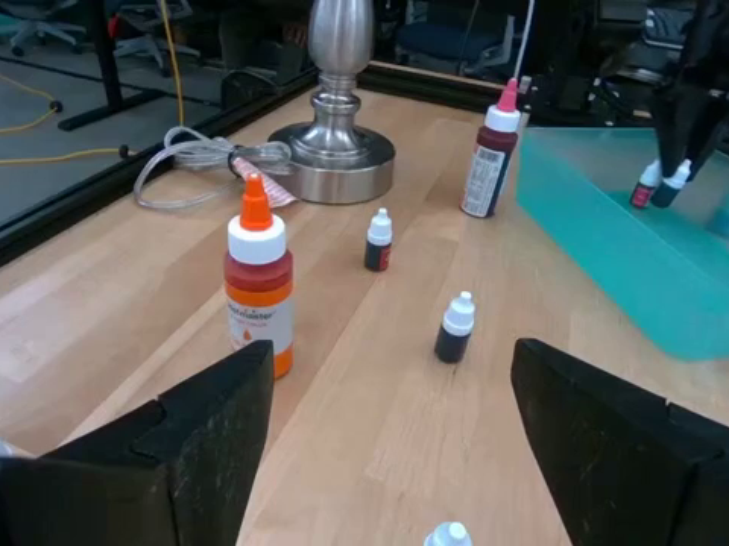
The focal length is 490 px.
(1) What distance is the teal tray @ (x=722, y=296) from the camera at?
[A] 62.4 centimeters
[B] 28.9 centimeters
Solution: [B]
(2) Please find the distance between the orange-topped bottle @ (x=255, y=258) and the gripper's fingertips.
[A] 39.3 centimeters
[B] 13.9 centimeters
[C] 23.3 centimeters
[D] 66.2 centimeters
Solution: [B]
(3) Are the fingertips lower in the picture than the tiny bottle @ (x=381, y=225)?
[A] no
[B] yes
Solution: [B]
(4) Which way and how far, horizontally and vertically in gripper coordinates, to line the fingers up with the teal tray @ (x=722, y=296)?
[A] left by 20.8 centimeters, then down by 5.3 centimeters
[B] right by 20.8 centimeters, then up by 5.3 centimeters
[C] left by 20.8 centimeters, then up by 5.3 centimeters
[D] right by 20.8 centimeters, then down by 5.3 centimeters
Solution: [D]
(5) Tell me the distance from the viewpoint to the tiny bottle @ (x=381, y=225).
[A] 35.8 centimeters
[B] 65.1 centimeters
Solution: [A]
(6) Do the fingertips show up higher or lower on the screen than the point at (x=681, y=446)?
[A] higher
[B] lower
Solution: [A]
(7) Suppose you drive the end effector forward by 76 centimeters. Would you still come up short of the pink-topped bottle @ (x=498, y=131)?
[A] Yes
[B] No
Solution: [B]
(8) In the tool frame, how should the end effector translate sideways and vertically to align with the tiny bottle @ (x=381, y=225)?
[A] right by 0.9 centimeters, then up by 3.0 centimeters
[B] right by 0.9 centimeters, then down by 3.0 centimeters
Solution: [B]
